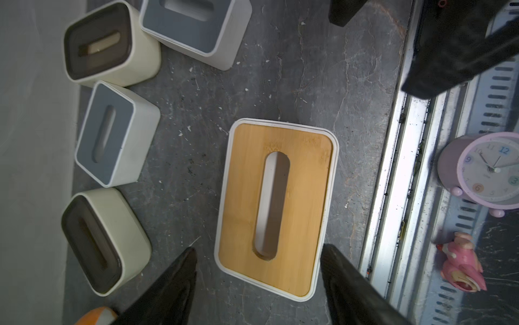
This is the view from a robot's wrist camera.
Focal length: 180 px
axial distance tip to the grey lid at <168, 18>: 33cm.
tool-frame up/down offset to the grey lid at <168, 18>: 15cm up.
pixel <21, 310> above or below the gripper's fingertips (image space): Below.
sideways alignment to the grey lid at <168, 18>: 16cm left.
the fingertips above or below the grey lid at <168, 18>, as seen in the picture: Below.
